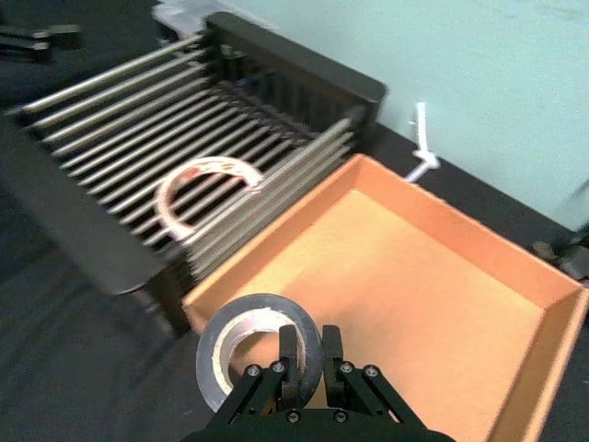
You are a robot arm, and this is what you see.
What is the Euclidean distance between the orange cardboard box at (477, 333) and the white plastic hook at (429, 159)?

0.179 meters

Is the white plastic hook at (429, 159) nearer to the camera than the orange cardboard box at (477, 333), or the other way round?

the orange cardboard box

